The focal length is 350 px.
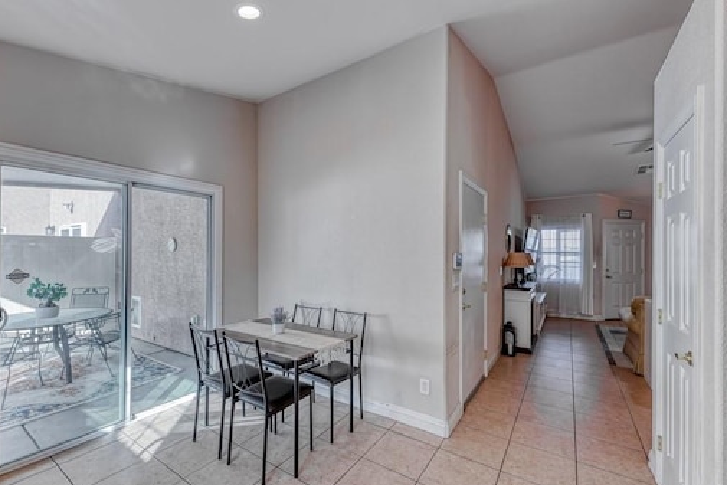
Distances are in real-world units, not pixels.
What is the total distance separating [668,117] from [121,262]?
3902mm

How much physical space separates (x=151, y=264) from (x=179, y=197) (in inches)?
26.7

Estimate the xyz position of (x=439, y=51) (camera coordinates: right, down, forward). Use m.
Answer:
(0.56, -1.43, 2.67)

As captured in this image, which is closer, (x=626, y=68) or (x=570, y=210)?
(x=626, y=68)

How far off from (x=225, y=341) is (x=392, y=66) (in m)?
2.46

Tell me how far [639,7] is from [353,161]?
2.31m

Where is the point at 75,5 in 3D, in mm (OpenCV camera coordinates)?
(-1734, -1424, 2068)

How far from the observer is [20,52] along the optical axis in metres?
2.31

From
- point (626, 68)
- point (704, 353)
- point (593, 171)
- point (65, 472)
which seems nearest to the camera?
point (704, 353)

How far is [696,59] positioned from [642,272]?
717 centimetres

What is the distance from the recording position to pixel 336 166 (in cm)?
325

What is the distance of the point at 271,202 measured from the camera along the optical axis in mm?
3766

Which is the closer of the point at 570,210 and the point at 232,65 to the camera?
the point at 232,65

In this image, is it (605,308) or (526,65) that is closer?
(526,65)

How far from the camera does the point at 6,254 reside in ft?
7.33

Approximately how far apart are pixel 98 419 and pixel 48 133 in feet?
7.17

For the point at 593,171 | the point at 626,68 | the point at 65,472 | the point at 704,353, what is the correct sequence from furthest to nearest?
the point at 593,171 → the point at 626,68 → the point at 65,472 → the point at 704,353

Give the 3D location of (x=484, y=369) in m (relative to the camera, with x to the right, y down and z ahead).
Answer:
(1.30, 1.38, 3.83)

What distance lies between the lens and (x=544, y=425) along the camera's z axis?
2.83 metres

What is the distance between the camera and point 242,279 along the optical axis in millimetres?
3718

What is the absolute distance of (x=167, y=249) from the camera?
125 inches

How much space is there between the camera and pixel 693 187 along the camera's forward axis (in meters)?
1.69

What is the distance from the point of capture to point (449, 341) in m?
2.76
